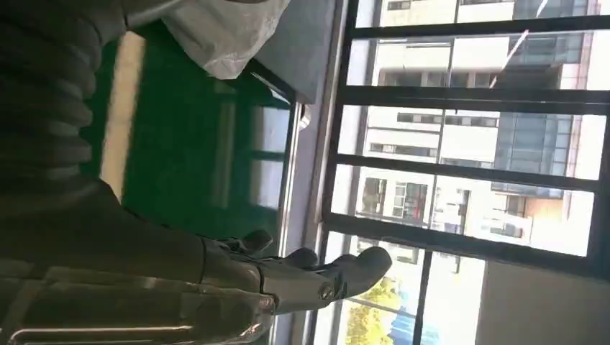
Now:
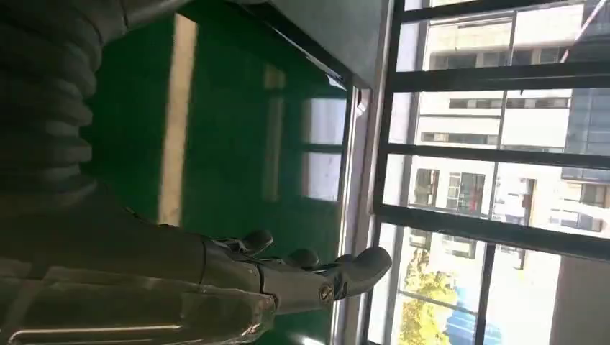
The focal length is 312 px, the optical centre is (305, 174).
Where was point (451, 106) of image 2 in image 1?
[399, 119]
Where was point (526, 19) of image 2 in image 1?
[462, 45]
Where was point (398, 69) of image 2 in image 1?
[349, 83]
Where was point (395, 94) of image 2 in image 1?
[345, 106]
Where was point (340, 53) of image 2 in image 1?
[280, 69]
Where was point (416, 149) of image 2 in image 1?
[364, 159]
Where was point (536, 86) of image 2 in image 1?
[470, 107]
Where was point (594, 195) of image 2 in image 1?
[516, 205]
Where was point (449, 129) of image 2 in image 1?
[395, 141]
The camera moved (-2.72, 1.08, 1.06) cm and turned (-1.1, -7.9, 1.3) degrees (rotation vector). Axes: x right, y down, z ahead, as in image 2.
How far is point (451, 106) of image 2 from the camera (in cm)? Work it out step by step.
In image 1: (399, 119)
Lens distortion: small
Corrected for the turn = (399, 119) rotated by (1.1, 7.9, -1.3) degrees = (447, 107)
Shift in x = 447 − 451 = -4 px, too small to triangulate
Depth by eye ≈ 164.8 cm
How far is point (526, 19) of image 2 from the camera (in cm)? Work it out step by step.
In image 1: (462, 45)
Lens distortion: small
Corrected for the turn = (462, 45) rotated by (1.1, 7.9, -1.3) degrees = (519, 22)
Shift in x = 519 − 526 = -7 px, too small to triangulate
Depth by eye ≈ 147.0 cm
